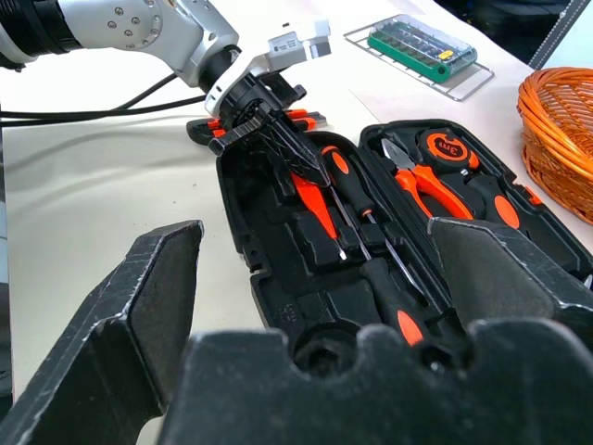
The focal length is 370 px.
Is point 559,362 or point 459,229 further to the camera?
point 459,229

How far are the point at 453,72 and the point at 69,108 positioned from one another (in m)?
0.478

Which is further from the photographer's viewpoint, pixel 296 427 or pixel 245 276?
pixel 245 276

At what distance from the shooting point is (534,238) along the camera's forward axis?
0.312 metres

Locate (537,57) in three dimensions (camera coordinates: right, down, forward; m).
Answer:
(0.484, -0.323, 0.721)

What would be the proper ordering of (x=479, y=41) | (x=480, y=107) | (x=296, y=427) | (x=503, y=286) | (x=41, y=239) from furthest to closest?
(x=479, y=41) > (x=480, y=107) > (x=41, y=239) > (x=503, y=286) > (x=296, y=427)

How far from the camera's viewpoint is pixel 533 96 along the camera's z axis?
0.374 m

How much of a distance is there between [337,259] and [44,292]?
199 millimetres

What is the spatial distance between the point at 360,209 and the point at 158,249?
0.822 feet

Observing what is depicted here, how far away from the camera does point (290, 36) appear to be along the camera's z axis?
264 millimetres

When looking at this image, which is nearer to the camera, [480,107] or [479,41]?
[480,107]

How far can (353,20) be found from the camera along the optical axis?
62.2cm

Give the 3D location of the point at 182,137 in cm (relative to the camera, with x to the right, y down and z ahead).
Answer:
(-10.7, -8.0, 35.6)

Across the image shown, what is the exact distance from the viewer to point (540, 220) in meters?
0.325

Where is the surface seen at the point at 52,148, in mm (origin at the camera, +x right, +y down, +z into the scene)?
(-211, -62, 318)

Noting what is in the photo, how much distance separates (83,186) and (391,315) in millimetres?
259

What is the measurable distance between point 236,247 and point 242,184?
0.064 metres

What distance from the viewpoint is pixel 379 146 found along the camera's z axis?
377 mm

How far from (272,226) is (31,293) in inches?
6.65

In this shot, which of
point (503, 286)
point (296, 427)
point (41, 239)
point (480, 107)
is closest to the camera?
point (296, 427)

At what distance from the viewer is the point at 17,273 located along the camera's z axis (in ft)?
0.793

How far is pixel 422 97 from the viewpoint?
0.481 m

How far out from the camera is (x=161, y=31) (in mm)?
271
